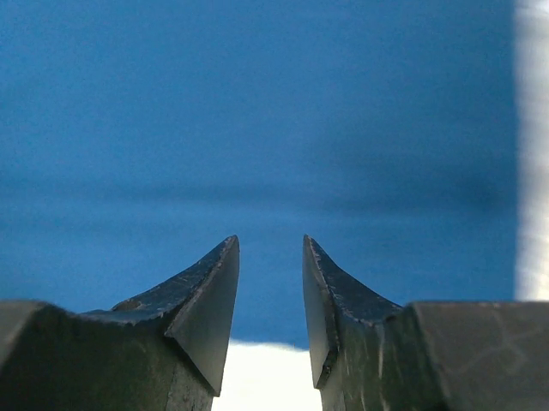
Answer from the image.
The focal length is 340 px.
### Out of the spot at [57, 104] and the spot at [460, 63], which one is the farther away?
Depth comparison of the spot at [57, 104] and the spot at [460, 63]: the farther is the spot at [57, 104].

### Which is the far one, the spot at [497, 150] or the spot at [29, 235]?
In terms of distance to the camera, between the spot at [497, 150] and the spot at [29, 235] the larger belongs to the spot at [29, 235].

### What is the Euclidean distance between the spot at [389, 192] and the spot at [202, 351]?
The spot at [389, 192] and the spot at [202, 351] sit about 5.9 inches from each other.

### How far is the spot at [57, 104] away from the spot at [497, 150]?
Going straight from the spot at [57, 104] to the spot at [497, 150] covers 11.0 inches.

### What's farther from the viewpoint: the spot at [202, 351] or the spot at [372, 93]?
Comparing the spot at [372, 93] and the spot at [202, 351], the more distant object is the spot at [372, 93].

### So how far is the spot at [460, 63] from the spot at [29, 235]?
Straight-line distance, the spot at [460, 63] to the spot at [29, 235]: 13.0 inches.

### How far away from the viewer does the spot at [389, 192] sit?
The camera is separated from the spot at [389, 192] by 7.9 inches.

